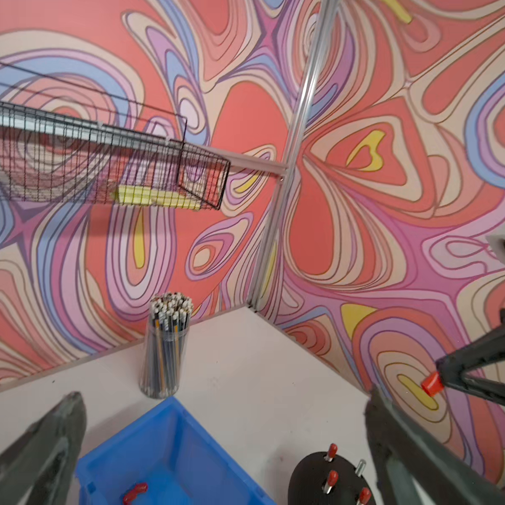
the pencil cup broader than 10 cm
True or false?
False.
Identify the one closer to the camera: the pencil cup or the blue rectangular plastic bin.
In the comparison between the pencil cup and the blue rectangular plastic bin, the closer to the camera is the blue rectangular plastic bin.
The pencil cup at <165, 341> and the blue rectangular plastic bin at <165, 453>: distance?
Measured in 3D, the distance from the pencil cup at <165, 341> to the blue rectangular plastic bin at <165, 453> is 16.4 cm.
